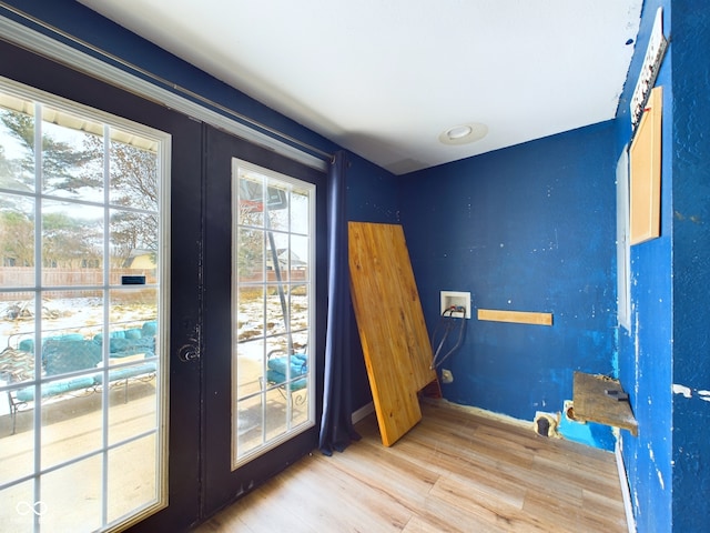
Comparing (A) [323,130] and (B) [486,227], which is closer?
(A) [323,130]

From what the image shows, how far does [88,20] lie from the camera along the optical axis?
1.15 metres

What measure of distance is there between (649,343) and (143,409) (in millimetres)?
2105

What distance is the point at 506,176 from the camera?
2.47 metres

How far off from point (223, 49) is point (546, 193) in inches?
95.6

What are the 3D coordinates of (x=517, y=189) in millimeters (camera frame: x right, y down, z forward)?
(1399, -664, 2412)

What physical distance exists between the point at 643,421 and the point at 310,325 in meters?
1.79

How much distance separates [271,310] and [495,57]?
6.23 ft

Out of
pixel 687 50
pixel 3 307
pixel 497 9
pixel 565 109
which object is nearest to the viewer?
pixel 687 50

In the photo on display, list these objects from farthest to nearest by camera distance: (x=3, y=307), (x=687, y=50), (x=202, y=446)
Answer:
(x=202, y=446) → (x=3, y=307) → (x=687, y=50)

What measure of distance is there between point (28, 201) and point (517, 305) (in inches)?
118

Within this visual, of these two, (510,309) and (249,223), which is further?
(510,309)

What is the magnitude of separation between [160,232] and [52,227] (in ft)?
1.15

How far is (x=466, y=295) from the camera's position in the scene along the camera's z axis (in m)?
2.65

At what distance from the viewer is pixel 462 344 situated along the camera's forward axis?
268 centimetres

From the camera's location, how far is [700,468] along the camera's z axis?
0.70m

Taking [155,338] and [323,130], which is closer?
[155,338]

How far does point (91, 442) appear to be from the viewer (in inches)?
46.5

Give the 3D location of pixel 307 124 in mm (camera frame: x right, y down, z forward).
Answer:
(-347, -1040, 2061)

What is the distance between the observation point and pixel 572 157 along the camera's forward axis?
7.10 feet

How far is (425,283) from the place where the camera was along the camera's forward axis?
2.92m

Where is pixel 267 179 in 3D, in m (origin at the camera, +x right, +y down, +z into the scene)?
(-0.57, -0.57, 1.84)

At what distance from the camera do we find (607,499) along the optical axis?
160cm
